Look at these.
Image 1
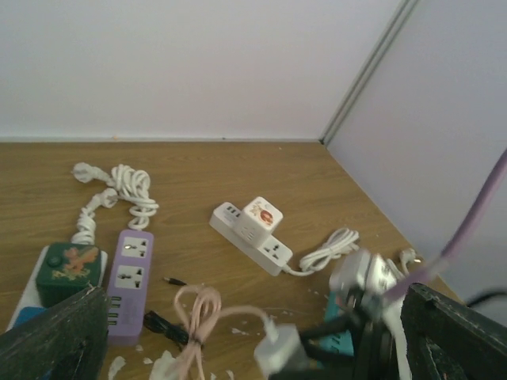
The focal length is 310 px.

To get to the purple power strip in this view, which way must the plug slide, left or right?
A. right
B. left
B.
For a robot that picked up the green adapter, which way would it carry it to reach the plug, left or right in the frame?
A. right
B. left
A.
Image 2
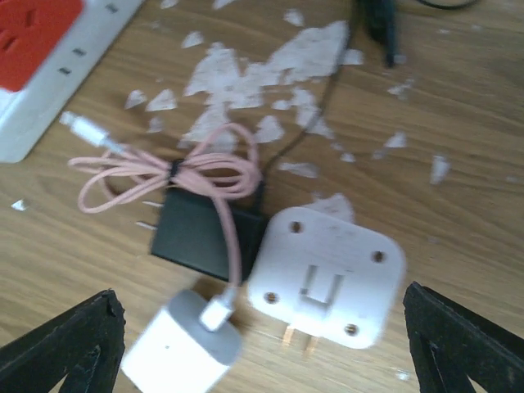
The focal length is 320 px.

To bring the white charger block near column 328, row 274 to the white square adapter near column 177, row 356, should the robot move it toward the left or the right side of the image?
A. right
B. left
B.
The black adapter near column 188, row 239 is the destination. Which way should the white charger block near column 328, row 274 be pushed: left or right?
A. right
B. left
B.
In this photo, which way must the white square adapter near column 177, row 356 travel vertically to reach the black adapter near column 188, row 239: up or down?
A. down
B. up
B.
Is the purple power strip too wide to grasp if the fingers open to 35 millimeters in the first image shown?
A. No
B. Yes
B.
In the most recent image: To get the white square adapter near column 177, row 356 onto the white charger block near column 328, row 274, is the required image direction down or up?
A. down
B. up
B.
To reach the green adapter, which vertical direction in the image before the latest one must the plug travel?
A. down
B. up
B.
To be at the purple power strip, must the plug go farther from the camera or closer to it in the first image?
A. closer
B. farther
B.
